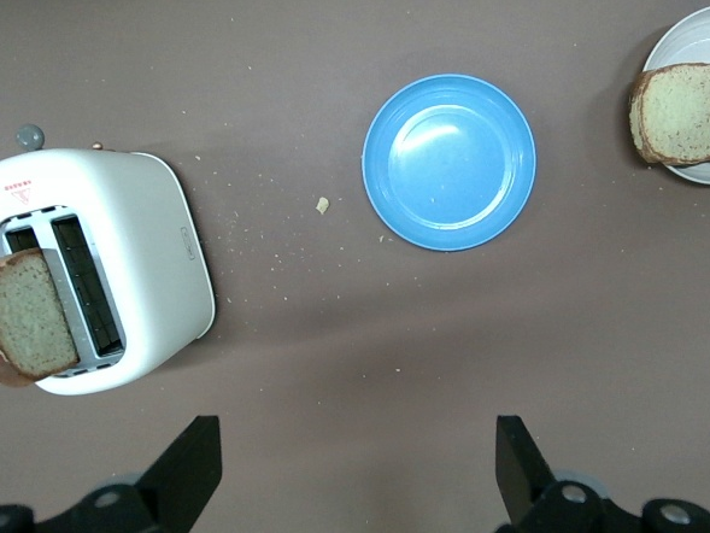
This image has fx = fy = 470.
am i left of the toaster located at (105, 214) no
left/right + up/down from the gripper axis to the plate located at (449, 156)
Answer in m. 0.079 metres right and 0.136 metres up
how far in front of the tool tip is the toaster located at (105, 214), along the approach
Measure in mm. 246 millimetres
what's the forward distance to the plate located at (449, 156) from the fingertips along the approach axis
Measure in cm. 39.3 centimetres
